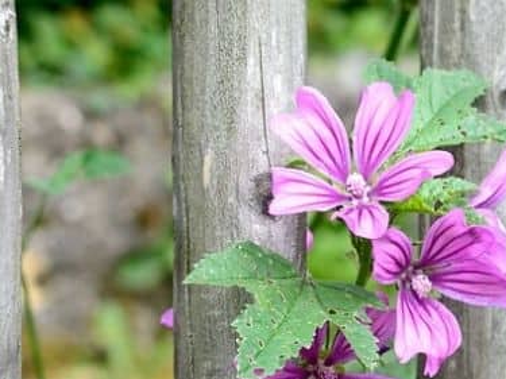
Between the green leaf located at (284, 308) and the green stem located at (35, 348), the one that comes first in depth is the green leaf.
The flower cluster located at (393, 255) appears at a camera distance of 0.545 m.
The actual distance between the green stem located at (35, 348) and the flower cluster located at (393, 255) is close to 0.219 m.
